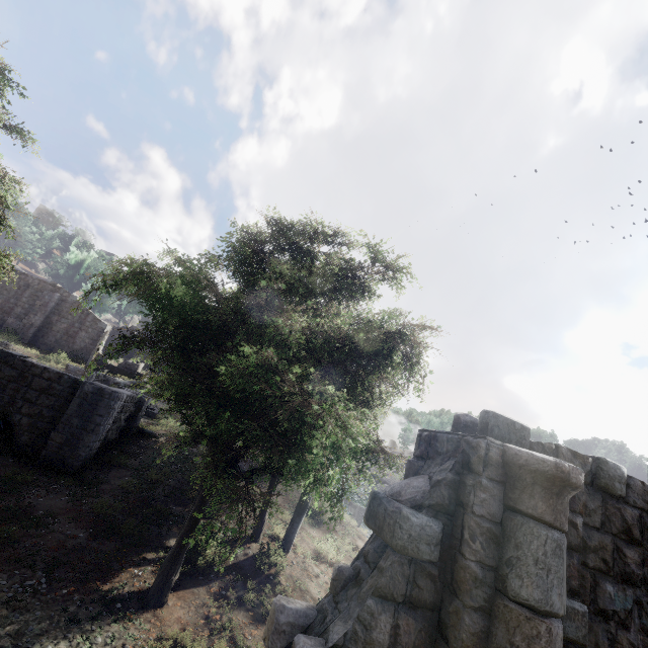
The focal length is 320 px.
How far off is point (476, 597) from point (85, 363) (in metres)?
35.9

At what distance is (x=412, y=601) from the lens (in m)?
2.99

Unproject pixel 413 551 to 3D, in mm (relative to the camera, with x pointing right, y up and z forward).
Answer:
(838, -2127, 3031)

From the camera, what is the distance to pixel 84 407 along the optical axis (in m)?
12.5

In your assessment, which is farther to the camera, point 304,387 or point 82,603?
point 82,603

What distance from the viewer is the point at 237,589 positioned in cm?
890

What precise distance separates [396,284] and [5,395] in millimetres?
14847

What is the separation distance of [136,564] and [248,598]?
3.12 m

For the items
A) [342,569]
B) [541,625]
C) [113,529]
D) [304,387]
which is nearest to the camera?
[541,625]

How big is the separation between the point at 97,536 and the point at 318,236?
10.6m

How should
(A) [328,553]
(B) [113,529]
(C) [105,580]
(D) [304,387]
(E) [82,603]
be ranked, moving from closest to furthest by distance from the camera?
(D) [304,387] < (E) [82,603] < (C) [105,580] < (B) [113,529] < (A) [328,553]

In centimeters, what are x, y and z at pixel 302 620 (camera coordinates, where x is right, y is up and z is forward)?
(-21, -288, 315)

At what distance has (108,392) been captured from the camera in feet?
42.0

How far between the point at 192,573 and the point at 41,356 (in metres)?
27.0

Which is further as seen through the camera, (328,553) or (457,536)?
(328,553)

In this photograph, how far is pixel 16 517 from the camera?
866 centimetres

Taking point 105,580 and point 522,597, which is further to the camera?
point 105,580

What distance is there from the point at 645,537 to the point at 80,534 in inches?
480

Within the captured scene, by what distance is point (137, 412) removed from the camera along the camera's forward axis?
16922 millimetres

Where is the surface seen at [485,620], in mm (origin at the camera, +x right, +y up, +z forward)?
(1419, -2603, 2848)

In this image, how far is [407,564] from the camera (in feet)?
10.1

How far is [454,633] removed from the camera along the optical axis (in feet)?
9.18

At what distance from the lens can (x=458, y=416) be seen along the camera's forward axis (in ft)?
14.2
